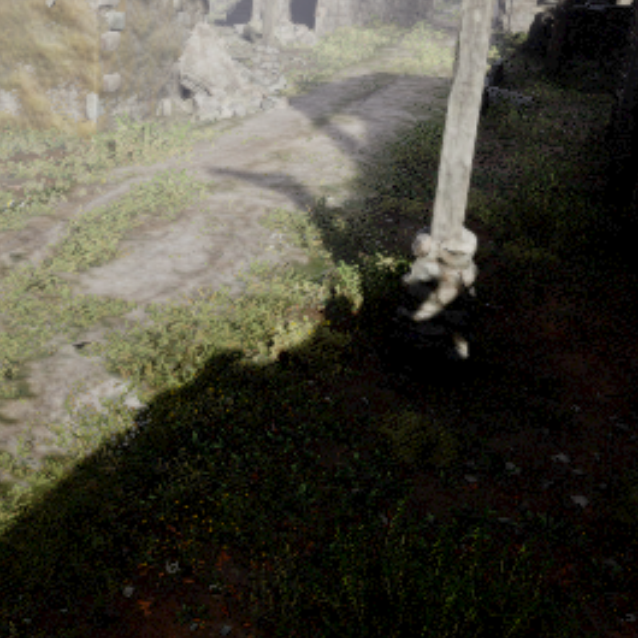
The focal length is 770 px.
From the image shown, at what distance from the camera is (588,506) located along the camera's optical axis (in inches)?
239

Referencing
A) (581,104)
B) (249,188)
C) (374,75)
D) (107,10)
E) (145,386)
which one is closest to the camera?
(145,386)

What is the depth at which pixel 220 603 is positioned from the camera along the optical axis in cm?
486

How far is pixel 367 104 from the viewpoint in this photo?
19.6 m

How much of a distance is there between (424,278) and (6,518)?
167 inches

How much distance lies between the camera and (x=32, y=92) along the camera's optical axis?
1491 centimetres

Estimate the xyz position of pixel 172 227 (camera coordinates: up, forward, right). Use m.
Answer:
(1.31, 10.49, -2.06)

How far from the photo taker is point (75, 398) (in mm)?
6410

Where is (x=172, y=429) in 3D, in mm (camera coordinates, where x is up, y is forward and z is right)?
(-837, 6349, -1201)

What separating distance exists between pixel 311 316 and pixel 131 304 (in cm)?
198

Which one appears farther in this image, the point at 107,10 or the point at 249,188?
the point at 107,10

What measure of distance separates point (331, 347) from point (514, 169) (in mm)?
8739

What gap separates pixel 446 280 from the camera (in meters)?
7.50

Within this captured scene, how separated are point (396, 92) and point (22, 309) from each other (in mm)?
15956

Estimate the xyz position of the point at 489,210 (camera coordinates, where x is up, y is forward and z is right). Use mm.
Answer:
(1740, 11946, 2571)

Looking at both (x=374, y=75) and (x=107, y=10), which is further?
(x=374, y=75)

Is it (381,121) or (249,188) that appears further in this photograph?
(381,121)

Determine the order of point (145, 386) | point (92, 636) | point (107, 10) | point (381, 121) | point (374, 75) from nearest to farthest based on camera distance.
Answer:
1. point (92, 636)
2. point (145, 386)
3. point (107, 10)
4. point (381, 121)
5. point (374, 75)

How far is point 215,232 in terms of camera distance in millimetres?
10413

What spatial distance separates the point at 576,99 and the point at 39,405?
19514 mm

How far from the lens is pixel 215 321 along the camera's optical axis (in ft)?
25.9

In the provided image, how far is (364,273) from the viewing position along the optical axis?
9.90 metres

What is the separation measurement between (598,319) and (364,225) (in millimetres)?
3586
